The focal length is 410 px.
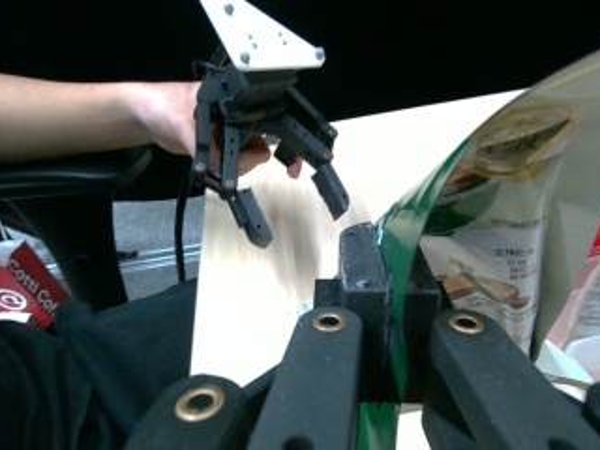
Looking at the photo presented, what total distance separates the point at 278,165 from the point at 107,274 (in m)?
0.266

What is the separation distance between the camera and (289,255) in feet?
1.232

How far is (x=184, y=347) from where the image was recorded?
1.172 ft

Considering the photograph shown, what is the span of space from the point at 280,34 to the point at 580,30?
3.568ft

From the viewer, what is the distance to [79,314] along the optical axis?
0.410 metres

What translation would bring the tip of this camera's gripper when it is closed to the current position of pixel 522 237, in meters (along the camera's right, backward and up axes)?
(0.047, -0.004, 0.003)

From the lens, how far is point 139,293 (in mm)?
1272

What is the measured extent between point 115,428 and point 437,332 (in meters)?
0.325

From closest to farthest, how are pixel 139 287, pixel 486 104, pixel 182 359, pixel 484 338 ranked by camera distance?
1. pixel 484 338
2. pixel 182 359
3. pixel 486 104
4. pixel 139 287

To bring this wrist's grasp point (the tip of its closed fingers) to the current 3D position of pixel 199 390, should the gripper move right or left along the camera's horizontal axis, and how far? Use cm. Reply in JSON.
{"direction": "left", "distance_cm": 3.2}

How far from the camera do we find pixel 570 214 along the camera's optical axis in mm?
109

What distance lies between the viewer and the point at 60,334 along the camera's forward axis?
39.3 cm

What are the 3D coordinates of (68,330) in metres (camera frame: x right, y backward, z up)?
(-0.210, -0.388, -0.097)

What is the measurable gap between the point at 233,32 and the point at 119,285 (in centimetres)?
43.1

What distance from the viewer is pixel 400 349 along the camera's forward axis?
0.245 feet

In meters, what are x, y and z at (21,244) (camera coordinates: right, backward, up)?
(-0.715, -1.108, -0.051)

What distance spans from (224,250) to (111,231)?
215 mm

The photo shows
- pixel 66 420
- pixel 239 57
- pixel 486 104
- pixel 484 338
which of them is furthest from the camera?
pixel 486 104

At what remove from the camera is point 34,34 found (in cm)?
97.9

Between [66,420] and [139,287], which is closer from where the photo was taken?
[66,420]

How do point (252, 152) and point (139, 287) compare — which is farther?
point (139, 287)

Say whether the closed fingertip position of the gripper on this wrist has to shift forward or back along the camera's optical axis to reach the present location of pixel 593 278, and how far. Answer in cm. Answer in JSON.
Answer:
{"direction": "forward", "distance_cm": 7.2}

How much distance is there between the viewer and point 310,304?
1.066ft

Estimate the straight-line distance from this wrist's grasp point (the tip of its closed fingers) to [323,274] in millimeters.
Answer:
242

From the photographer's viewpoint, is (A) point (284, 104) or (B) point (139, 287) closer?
(A) point (284, 104)

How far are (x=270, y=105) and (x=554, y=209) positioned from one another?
0.766 ft

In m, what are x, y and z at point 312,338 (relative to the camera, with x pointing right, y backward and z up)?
(0.002, -0.065, -0.018)
